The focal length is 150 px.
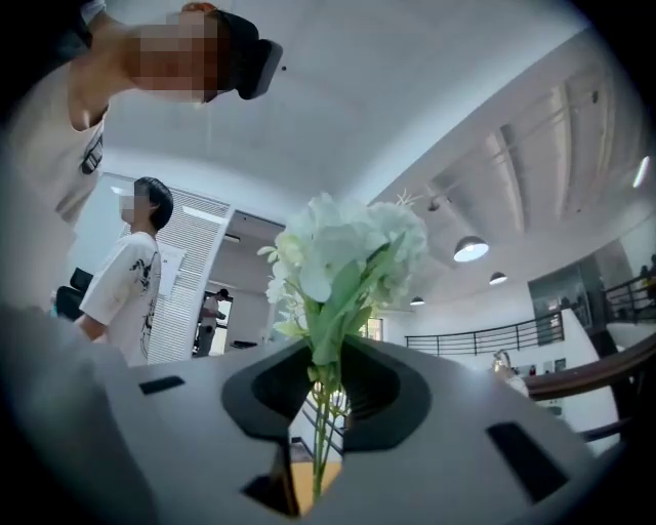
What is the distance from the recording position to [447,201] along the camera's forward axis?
6.795ft

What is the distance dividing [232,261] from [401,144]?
163.04 inches

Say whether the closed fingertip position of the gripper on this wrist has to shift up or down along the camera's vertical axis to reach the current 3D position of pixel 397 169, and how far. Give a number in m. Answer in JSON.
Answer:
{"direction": "up", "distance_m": 0.675}

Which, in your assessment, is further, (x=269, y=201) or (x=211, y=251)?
(x=269, y=201)

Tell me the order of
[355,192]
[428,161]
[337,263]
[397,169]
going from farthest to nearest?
[355,192] > [397,169] > [428,161] > [337,263]

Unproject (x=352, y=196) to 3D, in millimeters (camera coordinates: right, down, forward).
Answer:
(232, -655, 1484)

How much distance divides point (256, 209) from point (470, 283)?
596.8 cm

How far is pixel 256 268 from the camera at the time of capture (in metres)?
3.83

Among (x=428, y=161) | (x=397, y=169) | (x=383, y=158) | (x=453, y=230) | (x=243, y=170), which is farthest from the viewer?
(x=453, y=230)

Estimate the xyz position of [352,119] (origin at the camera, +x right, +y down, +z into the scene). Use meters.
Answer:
(0.233, -1.440, 1.236)

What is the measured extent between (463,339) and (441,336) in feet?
2.57

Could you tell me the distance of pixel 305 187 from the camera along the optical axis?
82.42 inches

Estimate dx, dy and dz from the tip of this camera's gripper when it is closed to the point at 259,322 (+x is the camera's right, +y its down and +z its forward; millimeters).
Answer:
(-1685, 1446, 3343)

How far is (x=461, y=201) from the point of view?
242.6 centimetres

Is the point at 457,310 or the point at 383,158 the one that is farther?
the point at 457,310

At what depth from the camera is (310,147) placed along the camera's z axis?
1.57 meters

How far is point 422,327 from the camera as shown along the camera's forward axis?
16.463 feet

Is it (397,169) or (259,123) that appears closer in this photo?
(397,169)

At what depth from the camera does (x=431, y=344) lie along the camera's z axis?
460.5 centimetres

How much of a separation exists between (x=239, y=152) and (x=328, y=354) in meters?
2.36

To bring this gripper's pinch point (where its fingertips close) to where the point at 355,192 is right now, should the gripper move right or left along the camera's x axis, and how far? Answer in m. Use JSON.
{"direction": "right", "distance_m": 0.266}

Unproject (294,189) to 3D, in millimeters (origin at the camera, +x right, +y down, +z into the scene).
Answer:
(-475, -994, 1992)

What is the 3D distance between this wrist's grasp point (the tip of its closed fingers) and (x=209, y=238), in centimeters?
167.8

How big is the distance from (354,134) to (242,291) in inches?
153.20

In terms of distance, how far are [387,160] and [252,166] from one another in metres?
1.72

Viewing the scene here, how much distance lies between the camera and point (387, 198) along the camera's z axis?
1053 mm

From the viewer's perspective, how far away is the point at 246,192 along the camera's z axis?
5.394 ft
